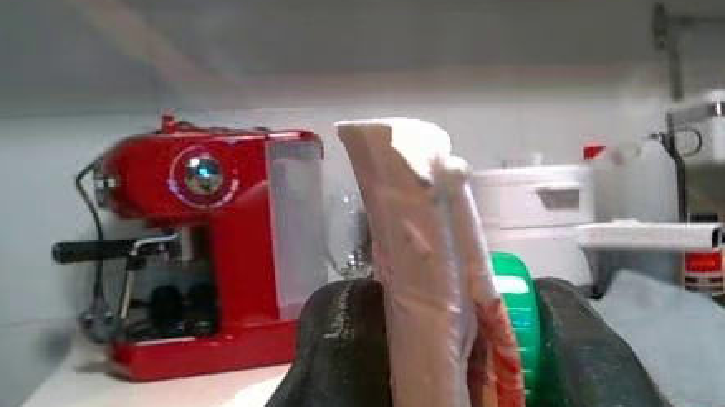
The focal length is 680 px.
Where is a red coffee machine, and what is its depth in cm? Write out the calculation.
Position in the image: (230, 263)
Opposite edges: (53, 251), (323, 243)
Span in pixels = sqrt((323 - 53)**2 + (251 - 243)**2) = 270 px
Physical span ~ 31.3 cm
Depth = focal length * physical span / span in pixels = 680 * 31.3 / 270 = 78.8 cm
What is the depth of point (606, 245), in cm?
83.2
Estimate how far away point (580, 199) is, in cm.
84.6
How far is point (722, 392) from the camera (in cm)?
53.7
